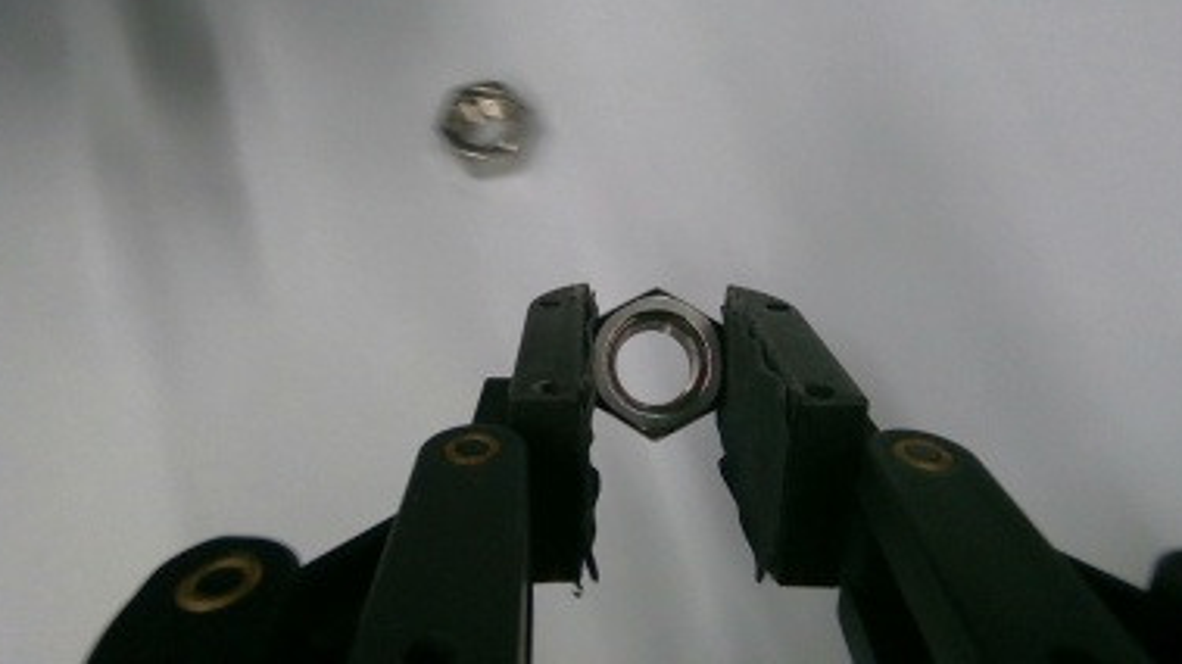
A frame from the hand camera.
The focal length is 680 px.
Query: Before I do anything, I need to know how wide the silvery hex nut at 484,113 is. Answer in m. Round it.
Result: 0.02
